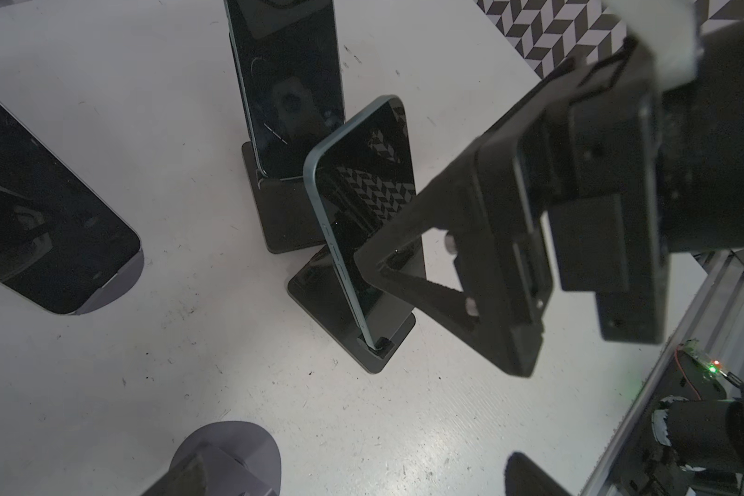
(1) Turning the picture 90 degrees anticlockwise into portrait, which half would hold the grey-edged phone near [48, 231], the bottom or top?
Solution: bottom
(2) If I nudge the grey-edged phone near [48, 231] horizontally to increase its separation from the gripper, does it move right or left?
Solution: left
